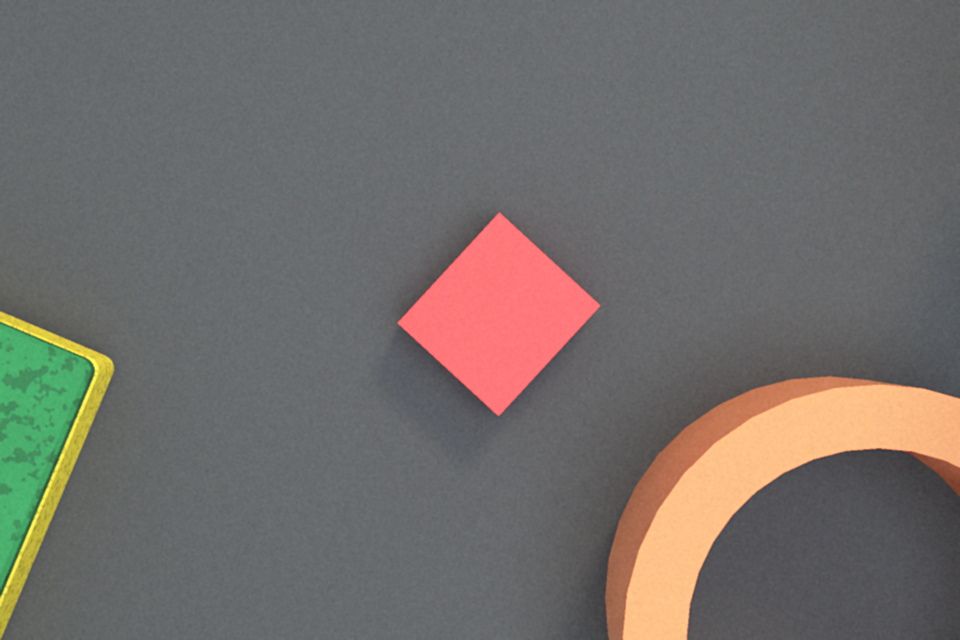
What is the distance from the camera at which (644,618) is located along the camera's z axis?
335mm

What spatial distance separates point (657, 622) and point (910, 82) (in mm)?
139

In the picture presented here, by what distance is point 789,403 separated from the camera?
1.099 feet

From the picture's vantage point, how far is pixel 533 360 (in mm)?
367

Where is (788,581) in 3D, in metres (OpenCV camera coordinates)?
(0.070, 0.059, 0.383)

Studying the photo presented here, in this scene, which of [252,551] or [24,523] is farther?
[252,551]

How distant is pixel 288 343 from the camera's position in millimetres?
383

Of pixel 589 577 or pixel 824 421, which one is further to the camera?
pixel 589 577

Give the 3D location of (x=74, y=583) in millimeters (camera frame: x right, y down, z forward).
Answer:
(-92, 60, 383)

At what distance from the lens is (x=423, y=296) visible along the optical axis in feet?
1.206

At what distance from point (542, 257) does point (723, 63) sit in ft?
0.207

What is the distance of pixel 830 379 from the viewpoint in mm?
370

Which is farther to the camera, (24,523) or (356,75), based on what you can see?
(356,75)

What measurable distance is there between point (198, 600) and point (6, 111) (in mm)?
119

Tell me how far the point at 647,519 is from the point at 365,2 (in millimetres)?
134

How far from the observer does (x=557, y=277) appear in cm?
36.7

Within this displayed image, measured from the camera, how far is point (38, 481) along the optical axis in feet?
1.173
